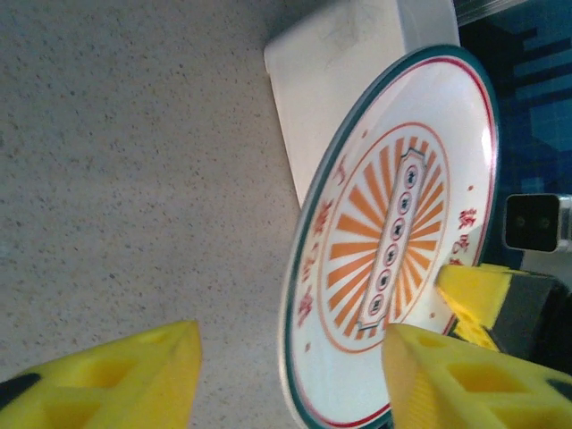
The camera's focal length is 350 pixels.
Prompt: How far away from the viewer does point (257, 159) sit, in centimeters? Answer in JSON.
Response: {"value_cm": 40.8}

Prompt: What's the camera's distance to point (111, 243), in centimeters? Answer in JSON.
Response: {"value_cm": 27.4}

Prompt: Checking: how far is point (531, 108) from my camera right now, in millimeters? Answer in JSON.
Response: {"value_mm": 626}

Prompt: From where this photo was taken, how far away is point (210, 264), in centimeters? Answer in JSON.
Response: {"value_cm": 34.5}

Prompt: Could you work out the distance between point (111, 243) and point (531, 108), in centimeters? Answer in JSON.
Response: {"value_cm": 71.6}

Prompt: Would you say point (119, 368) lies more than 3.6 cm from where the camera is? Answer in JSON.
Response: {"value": true}

